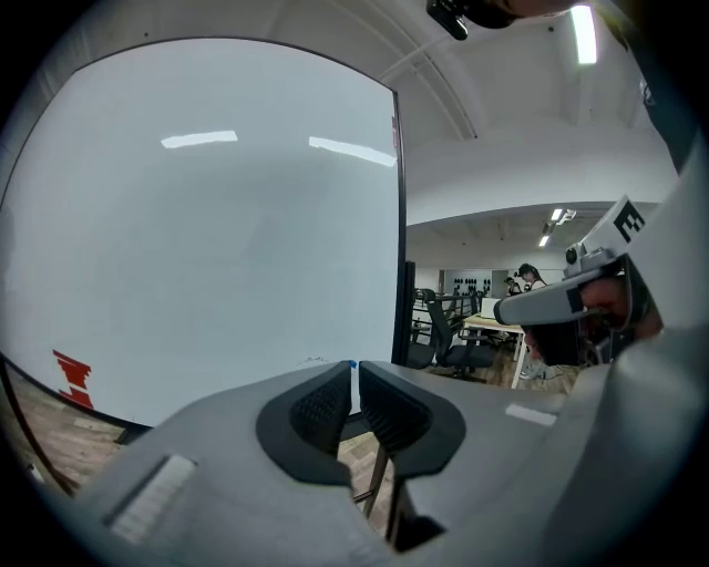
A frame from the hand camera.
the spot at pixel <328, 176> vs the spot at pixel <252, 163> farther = the spot at pixel <328, 176>
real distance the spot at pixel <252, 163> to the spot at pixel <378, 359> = 410mm
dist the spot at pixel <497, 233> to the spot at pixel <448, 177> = 2683mm
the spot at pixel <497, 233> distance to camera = 3476mm
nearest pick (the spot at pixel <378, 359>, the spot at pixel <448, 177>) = the spot at pixel <378, 359>
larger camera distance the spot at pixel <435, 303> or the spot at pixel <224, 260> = the spot at pixel <435, 303>
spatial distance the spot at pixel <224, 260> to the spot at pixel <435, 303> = 2055mm
